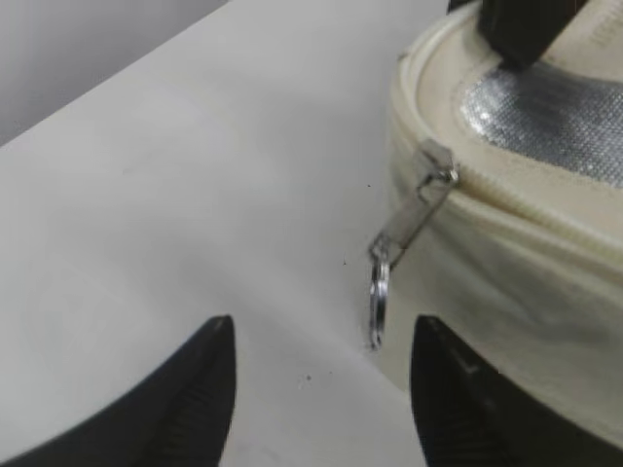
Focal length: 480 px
<question>Point (278,230) further away than point (276,60)? Yes or no?</question>
<answer>no</answer>
<question>Depth reading at point (311,219)? Report lengths in centimetres. Number only.</question>
<answer>28.9</answer>
<question>Distance of point (478,262) from the lens? Report lengths in centimetres. Number only.</question>
<answer>11.2</answer>
<question>Please report the distance between the lens and point (529,432). Report lengths in centimetres. Number only.</question>
<answer>7.0</answer>
<question>Is point (31,231) out past 50 centimeters from the camera? Yes or no?</question>
<answer>no</answer>
<question>In this picture, how far from the camera is point (194,117)? Report lengths in centimetres. Number only.</question>
<answer>35.5</answer>
<question>How far off is point (31,231) from point (478,262)? Report lengths in centimetres. Number only.</question>
<answer>28.8</answer>
